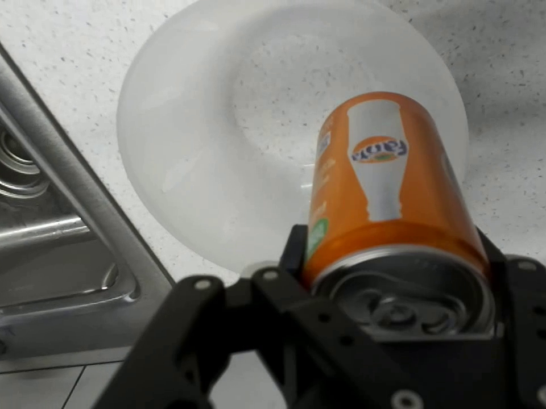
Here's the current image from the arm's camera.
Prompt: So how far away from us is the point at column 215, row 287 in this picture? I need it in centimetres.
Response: 11.7 centimeters from the camera.

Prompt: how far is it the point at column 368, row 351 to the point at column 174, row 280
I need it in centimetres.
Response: It's about 41.1 centimeters.

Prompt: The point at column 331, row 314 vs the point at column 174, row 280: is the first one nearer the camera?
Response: Yes.

